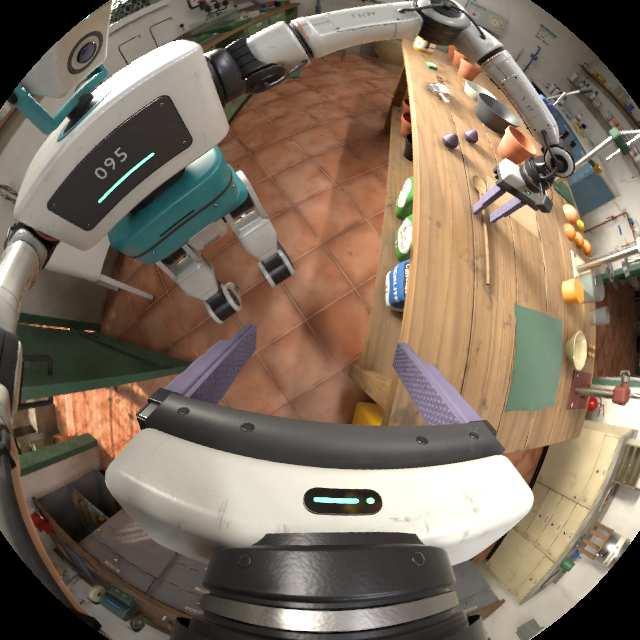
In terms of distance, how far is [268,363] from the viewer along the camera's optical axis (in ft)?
4.111

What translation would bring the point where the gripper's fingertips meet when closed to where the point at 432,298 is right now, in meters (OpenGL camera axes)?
(0.212, 0.066, -0.203)

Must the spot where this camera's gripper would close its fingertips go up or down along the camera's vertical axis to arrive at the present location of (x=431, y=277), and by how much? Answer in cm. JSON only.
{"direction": "up", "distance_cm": 10.8}

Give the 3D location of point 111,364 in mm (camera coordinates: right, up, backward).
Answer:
(-850, -181, -657)

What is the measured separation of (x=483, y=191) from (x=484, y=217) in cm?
9.9

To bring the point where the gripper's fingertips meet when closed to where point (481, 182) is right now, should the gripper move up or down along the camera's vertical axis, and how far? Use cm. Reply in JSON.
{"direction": "up", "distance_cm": 39.9}

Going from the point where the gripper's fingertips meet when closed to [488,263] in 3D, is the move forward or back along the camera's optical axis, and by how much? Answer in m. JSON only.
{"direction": "forward", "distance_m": 0.203}

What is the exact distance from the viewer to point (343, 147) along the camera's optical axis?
4.667 feet

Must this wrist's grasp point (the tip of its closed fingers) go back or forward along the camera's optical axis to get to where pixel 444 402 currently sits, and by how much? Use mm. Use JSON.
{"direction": "back", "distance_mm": 96}

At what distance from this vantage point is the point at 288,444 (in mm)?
62

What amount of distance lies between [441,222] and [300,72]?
2909 mm

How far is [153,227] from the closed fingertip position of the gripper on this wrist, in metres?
0.363

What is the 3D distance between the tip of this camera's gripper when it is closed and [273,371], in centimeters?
110.7

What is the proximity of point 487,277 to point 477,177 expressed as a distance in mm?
304

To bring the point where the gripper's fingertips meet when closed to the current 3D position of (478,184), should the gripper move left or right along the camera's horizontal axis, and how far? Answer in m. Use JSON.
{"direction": "right", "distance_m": 0.418}

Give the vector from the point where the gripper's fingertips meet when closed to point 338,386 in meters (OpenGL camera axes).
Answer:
(0.097, -0.347, -1.042)

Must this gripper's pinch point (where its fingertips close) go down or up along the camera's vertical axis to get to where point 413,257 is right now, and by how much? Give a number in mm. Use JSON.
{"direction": "up", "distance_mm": 152}

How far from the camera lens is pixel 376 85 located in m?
1.564

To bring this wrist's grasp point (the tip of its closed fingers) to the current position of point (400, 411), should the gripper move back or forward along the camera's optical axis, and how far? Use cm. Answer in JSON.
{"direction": "forward", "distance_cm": 18.0}

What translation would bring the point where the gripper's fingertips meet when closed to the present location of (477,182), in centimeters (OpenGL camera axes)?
(41.7, 39.3, -23.3)
